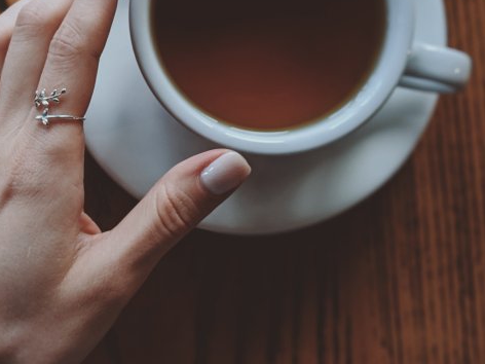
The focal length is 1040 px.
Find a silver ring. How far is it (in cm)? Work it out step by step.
Pixel: (48, 103)
Endpoints: (34, 95), (80, 121)
Size in the image = sqrt((80 - 34)^2 + (121 - 95)^2) = 53 px
Real size: about 1.9 cm
Distance from the camera = focal length * real size / size in the image = 1040 * 1.9 / 53 = 37.3 cm
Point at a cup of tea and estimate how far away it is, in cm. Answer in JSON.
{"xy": [277, 15], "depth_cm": 40.0}
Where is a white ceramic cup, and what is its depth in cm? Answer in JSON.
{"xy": [398, 12], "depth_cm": 35.9}
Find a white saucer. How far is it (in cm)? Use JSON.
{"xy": [165, 140], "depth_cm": 38.1}
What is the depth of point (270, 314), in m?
0.41
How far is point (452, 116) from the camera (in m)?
0.42
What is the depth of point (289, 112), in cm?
39.2
